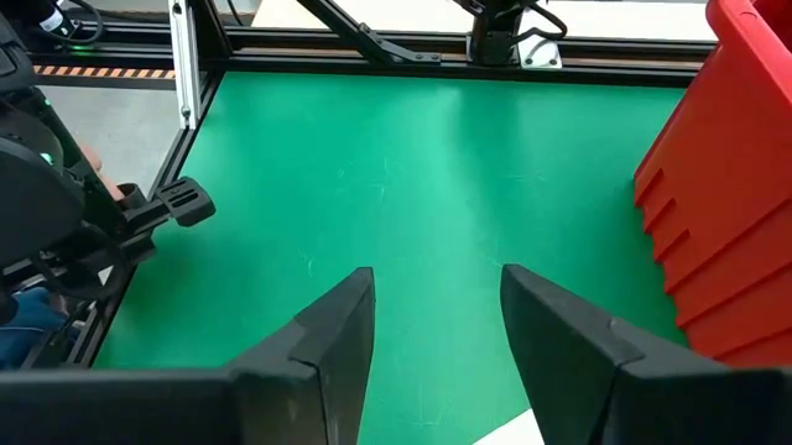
the navy garment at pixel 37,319 range from camera (centimeters):
32.2
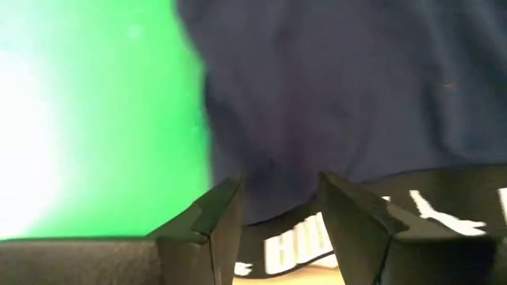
the navy garment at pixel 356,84 range from camera (centimeters):
13.9
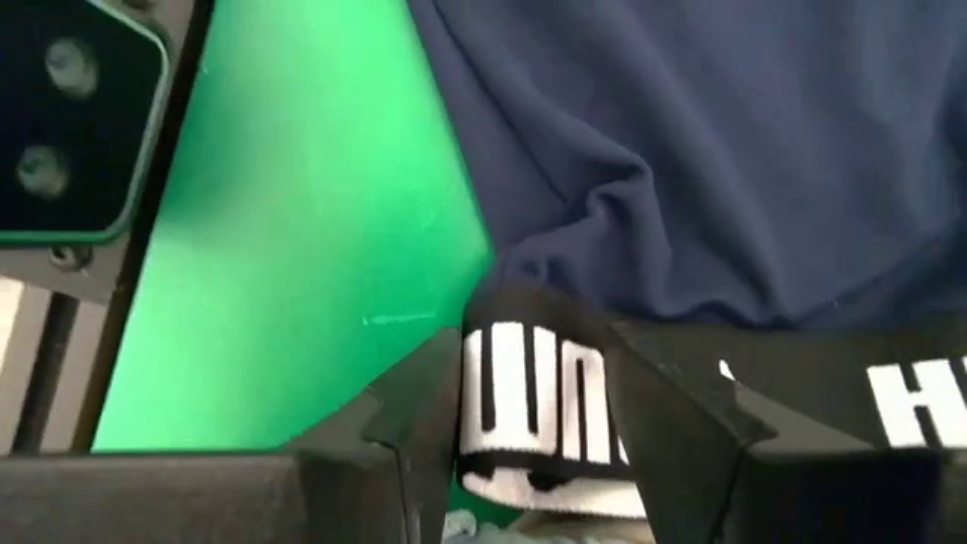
the navy cloth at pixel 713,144 range from camera (centimeters):
12.0
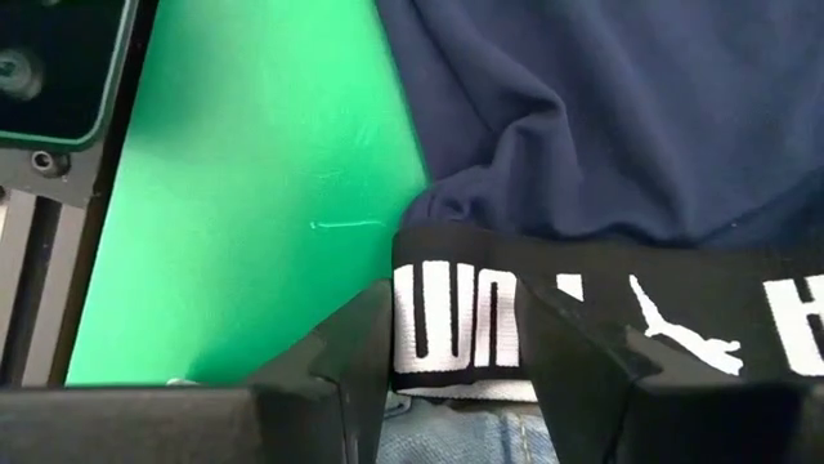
the blue cloth at pixel 435,436 range from camera (centimeters):
11.4
